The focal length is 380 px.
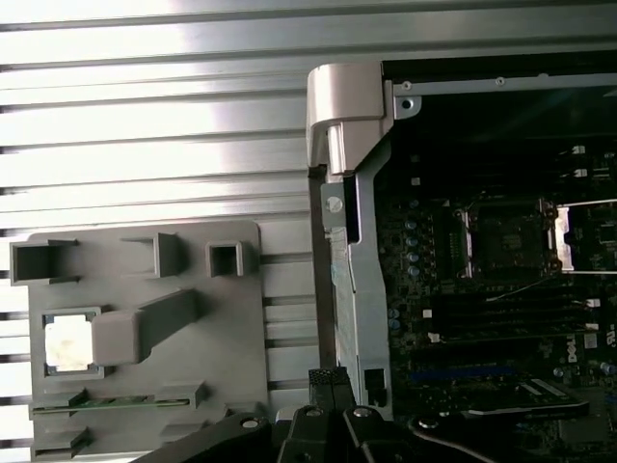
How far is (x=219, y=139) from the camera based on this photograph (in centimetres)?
36.8

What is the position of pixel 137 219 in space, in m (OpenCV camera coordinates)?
(-0.162, -0.015, 0.365)

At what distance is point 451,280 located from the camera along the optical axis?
344 mm

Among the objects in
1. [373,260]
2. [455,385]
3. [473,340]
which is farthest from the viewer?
[473,340]

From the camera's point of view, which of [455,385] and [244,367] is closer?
[455,385]

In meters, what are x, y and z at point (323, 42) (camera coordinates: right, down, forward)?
(0.016, -0.188, 0.371)

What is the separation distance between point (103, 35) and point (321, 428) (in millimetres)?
418

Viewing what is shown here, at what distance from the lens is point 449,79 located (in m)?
0.198

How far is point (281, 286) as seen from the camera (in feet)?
1.192

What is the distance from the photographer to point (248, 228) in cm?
36.1

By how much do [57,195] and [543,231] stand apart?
1.499ft

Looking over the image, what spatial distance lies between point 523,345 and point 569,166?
6.57 inches

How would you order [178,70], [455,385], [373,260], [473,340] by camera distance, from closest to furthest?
[373,260] → [455,385] → [473,340] → [178,70]

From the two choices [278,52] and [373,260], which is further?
[278,52]

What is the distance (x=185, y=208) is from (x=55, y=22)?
0.737 feet

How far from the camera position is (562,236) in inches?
13.24

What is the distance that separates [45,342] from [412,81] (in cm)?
38.1

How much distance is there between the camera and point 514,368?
34.0cm

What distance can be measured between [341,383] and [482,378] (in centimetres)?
23.1

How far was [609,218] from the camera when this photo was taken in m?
0.349

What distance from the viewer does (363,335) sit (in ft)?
0.635

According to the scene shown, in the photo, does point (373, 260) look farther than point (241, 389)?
No

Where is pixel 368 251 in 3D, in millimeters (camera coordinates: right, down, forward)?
(34, 9, 209)
